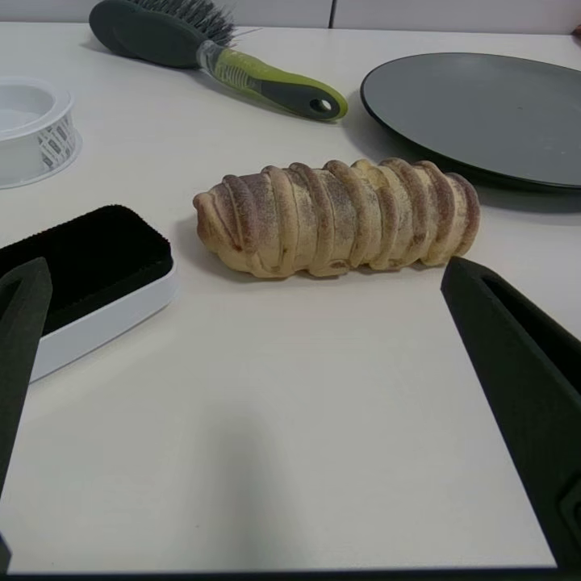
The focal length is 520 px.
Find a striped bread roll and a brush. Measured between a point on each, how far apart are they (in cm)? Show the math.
Striped bread roll: pixel (326, 220), depth ≈ 24.8 cm
Brush: pixel (172, 33), depth ≈ 46.2 cm
Gap across the image ≈ 21.9 cm
Depth gap = 46.2 - 24.8 = 21.4 cm
Distance = √(gap across the image² + depth gap²) = √(21.9² + 21.4²) = 30.6 cm
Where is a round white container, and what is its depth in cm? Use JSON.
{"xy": [7, 131], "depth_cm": 31.9}
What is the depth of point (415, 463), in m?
0.20
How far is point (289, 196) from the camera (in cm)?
24.7
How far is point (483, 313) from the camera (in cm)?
10.5
